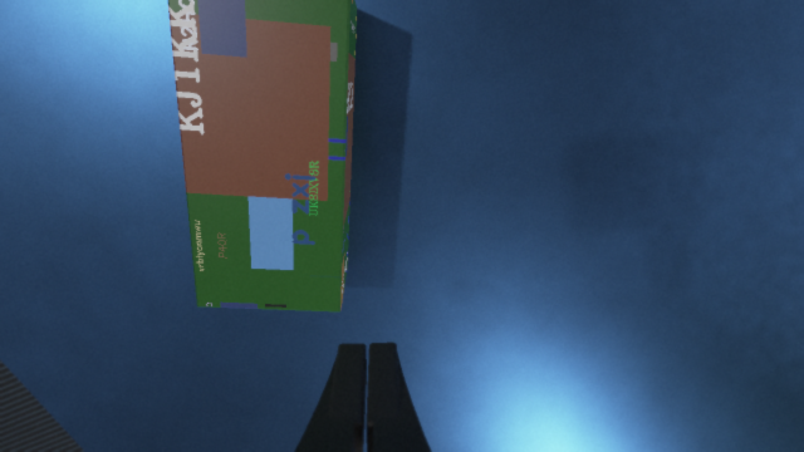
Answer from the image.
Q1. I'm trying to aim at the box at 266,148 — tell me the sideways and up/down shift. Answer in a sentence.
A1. Getting the TCP in line with the box takes 3.2 cm left and 5.2 cm up.

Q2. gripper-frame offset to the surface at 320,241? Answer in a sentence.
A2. The move that takes the tool tip to the surface at 320,241, in its own frame, is 1.7 cm left, 1.9 cm up and 4.1 cm forward.

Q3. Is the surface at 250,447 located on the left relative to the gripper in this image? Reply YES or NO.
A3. YES

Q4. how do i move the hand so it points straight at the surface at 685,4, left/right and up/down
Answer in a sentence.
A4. Aligning the claw with the surface at 685,4 in the tool frame takes 12.5 cm right and 10.1 cm up.

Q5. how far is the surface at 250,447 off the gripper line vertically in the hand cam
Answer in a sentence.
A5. Aligning the fingers with the surface at 250,447, as seen in the wrist camera, takes a vertical move of 11.5 cm down.

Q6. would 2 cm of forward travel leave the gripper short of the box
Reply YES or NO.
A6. YES

